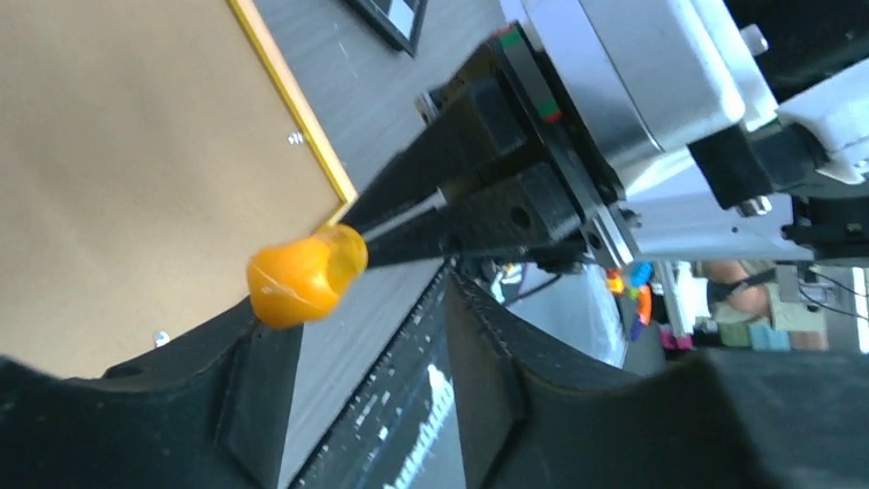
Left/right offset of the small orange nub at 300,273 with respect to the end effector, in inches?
0.5 in to the left
